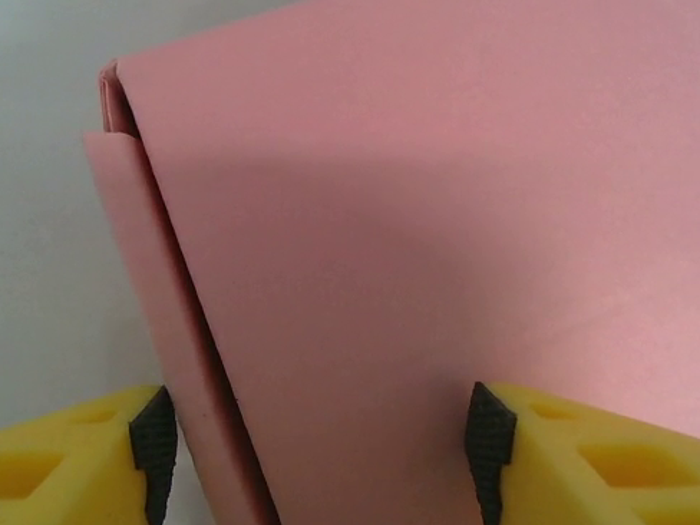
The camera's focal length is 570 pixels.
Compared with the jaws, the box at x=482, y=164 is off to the right.
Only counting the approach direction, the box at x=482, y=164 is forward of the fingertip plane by twenty-seven millimetres.
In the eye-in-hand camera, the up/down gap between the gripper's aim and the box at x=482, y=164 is thirty-four millimetres up.
